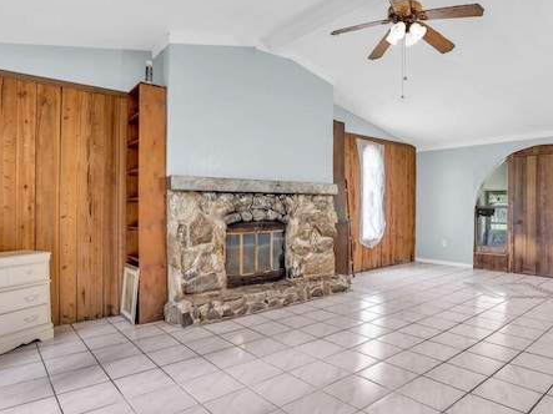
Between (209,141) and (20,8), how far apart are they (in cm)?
182

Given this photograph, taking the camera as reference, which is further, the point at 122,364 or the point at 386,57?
the point at 386,57

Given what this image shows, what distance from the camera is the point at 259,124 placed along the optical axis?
4348 millimetres

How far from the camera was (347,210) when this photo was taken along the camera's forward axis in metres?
6.20

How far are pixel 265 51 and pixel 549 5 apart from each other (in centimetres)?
276

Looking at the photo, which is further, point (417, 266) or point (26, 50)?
point (417, 266)

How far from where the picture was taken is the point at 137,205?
3.83 metres

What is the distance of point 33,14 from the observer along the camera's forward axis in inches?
122

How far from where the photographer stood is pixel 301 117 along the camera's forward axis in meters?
4.74

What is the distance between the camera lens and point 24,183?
3500mm

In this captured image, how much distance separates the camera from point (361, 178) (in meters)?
6.46

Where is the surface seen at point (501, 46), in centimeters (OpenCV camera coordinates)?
(236, -168, 384)

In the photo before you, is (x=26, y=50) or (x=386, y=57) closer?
(x=26, y=50)

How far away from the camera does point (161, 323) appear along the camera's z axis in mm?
3714

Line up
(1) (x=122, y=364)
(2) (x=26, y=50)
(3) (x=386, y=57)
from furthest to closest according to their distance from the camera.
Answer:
(3) (x=386, y=57)
(2) (x=26, y=50)
(1) (x=122, y=364)

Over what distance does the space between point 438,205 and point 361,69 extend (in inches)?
147

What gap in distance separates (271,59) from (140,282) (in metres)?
2.88

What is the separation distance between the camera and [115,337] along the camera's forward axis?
11.0 feet

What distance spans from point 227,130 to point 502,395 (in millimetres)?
3348

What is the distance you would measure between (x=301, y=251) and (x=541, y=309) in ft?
9.20

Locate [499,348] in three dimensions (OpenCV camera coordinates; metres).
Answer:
(1.83, 1.16, 2.97)

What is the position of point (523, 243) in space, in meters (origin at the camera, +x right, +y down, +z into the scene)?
(4.24, 0.63, 6.23)

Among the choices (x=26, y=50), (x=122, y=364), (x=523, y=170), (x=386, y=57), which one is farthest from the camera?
(x=523, y=170)
